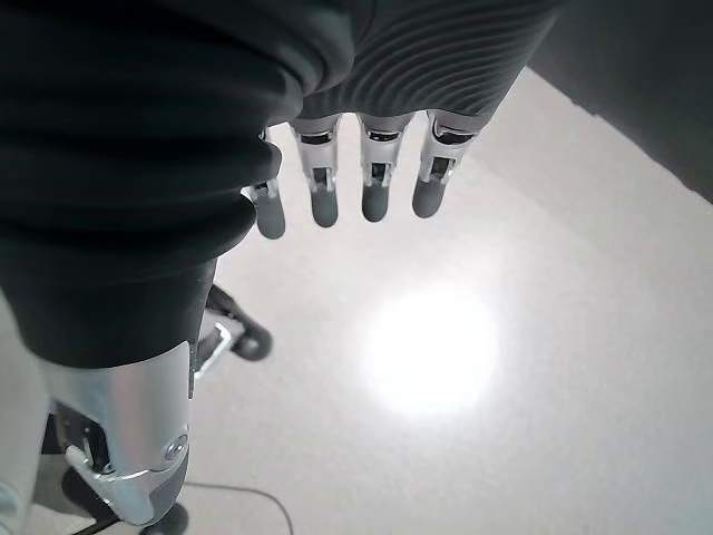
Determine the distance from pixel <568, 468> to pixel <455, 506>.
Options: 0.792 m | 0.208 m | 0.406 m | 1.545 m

0.208 m

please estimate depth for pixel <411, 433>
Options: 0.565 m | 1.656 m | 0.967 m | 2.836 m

0.565 m

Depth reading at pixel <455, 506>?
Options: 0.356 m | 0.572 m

0.572 m

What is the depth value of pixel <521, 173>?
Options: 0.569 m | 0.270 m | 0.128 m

0.569 m

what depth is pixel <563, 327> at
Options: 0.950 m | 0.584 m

0.584 m

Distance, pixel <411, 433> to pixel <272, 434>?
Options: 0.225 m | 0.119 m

0.225 m

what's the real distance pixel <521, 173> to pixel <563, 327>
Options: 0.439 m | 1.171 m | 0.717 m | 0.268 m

0.268 m

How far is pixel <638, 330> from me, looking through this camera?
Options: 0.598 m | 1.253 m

0.598 m

